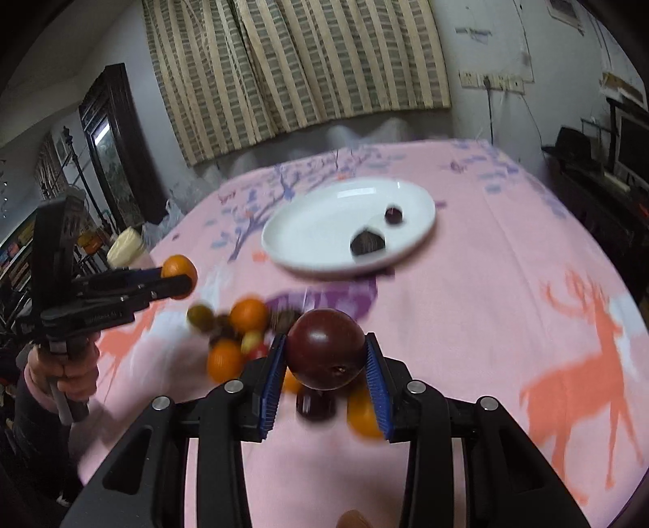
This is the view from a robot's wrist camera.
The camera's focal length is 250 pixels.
Range to the spot at [223, 241]? (in millimeters) -> The scene depth at the spot at [223, 241] is 460 mm.
how much further is the spot at [301, 77] than the spot at [362, 160] from the cam
(in millimeters) -> The difference in camera distance, the spot at [301, 77] minus the spot at [362, 160], is 203 mm.
What depth would a depth sensor at the camera report for the plum at pixel [327, 349]? (in millimeters) -> The image puts the plum at pixel [327, 349] at a depth of 102 mm.
Does the gap between the lens and the spot at [288, 165] exceed 1000 mm? Answer yes or no. -> no
